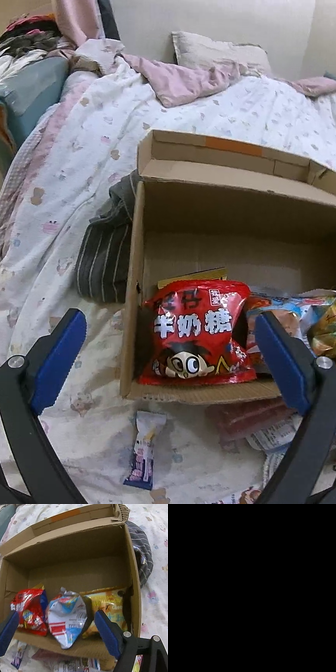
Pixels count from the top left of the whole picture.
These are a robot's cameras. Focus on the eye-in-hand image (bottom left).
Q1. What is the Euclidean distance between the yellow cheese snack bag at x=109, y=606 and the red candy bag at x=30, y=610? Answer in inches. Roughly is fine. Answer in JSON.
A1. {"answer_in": 6}

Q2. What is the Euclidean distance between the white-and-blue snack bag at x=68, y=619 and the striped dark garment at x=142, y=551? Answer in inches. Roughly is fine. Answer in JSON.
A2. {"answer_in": 8}

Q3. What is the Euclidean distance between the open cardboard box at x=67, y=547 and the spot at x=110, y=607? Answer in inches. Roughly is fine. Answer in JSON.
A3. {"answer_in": 5}

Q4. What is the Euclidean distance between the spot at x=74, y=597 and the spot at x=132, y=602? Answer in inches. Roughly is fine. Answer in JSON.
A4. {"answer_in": 4}

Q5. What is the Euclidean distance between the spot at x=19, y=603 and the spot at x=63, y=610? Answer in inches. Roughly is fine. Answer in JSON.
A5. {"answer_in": 4}

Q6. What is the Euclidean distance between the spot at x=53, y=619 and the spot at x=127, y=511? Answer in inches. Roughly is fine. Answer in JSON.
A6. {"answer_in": 8}

